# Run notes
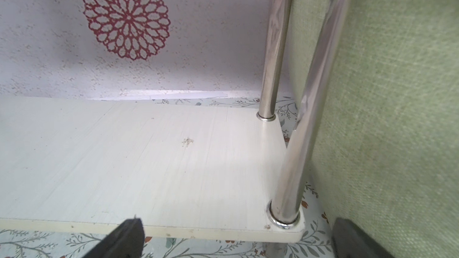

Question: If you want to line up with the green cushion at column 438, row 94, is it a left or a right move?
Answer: right

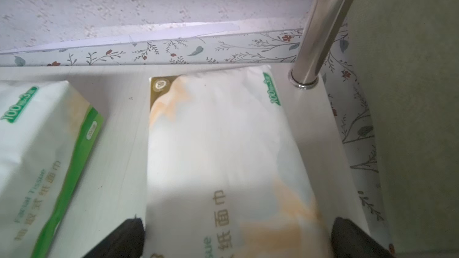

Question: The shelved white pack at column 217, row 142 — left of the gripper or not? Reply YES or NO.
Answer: YES

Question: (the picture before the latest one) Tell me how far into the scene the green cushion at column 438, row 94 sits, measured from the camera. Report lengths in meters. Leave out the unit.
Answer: 0.088

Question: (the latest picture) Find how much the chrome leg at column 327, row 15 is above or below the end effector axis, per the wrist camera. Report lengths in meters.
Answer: up by 0.082

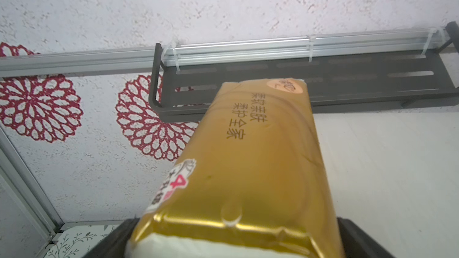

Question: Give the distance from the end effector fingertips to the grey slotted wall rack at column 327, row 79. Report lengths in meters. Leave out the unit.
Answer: 0.313

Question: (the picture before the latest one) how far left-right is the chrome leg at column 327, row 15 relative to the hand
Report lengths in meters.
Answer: right by 0.066

